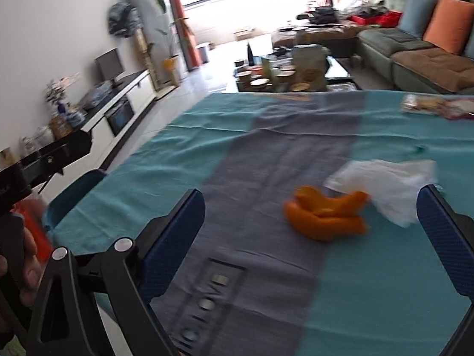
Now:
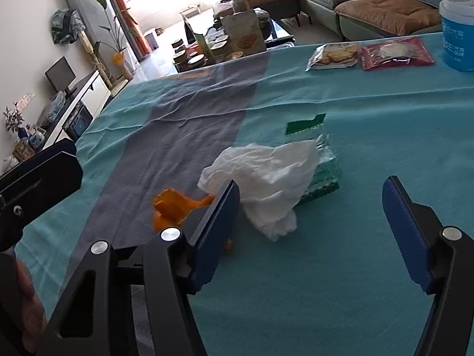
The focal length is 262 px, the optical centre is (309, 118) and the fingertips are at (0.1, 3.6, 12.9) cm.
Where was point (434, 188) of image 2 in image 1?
out of view
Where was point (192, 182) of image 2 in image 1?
[316, 184]
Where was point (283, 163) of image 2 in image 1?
[409, 174]
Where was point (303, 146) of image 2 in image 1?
[423, 165]
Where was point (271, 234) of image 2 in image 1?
[402, 222]
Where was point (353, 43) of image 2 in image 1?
[435, 96]
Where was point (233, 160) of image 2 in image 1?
[370, 168]
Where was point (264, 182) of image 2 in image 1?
[403, 184]
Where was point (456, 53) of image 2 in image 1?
out of view
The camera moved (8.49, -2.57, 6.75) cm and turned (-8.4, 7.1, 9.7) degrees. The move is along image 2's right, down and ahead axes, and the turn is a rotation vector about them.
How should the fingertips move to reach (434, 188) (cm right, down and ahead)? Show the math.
Match in image 1: out of view, so can't triangulate
Depth ≈ 15.9 cm
Right of the camera ≈ 8.4 cm
Down from the camera ≈ 4.7 cm
From the fingertips = (right, down, depth) - fingertips = (8.4, 4.7, 15.9) - (0.1, 3.6, 12.9) = (8.3, 1.1, 3.0) cm
Between the fingers? no
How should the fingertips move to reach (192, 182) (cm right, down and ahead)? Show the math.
Match in image 1: (316, 184)
Lens distortion: too large to triangulate
Depth ≈ 21.1 cm
Right of the camera ≈ -10.4 cm
Down from the camera ≈ 5.6 cm
From the fingertips = (right, down, depth) - fingertips = (-10.4, 5.6, 21.1) - (0.1, 3.6, 12.9) = (-10.5, 2.0, 8.2) cm
Between the fingers? no
